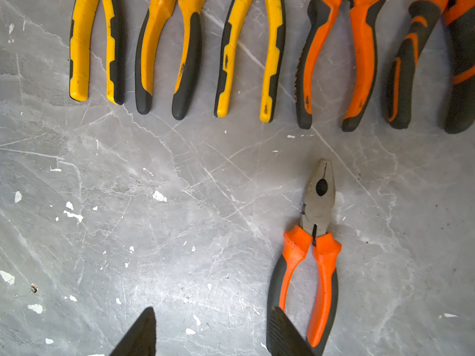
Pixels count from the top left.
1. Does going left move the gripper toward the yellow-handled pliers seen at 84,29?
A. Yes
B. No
A
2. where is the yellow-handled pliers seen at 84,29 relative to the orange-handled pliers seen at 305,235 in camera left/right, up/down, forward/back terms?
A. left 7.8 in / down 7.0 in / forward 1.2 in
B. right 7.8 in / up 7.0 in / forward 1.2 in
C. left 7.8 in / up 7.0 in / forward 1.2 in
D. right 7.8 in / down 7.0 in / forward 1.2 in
C
